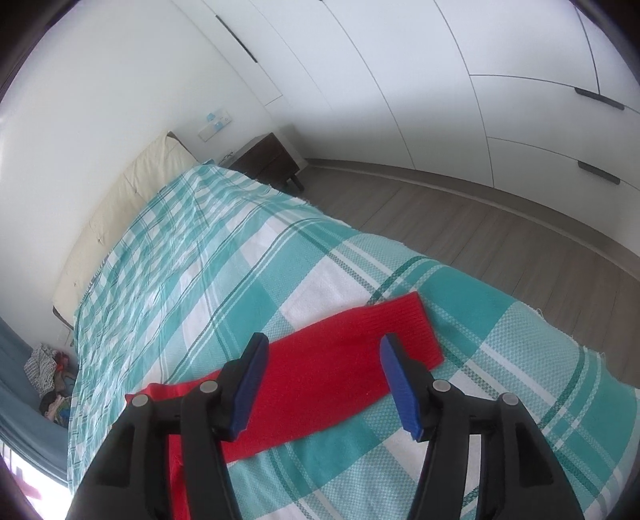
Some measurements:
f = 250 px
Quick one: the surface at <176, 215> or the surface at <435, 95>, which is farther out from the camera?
The surface at <176, 215>

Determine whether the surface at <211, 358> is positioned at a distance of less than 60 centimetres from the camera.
Yep

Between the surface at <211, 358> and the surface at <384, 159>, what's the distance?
113.4 centimetres

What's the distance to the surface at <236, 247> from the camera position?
39.2 centimetres

